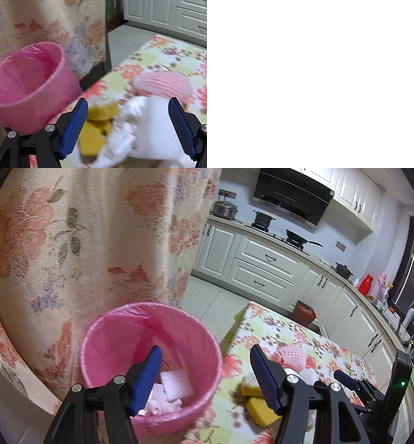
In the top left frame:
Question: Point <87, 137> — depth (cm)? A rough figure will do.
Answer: approximately 21 cm

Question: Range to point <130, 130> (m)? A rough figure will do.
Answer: approximately 0.18 m

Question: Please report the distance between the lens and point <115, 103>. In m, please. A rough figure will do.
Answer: approximately 0.24 m

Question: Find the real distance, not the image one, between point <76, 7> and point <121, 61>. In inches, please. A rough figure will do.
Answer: approximately 37 in

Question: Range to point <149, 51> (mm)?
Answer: approximately 397 mm

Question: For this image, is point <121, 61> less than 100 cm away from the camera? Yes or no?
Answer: no

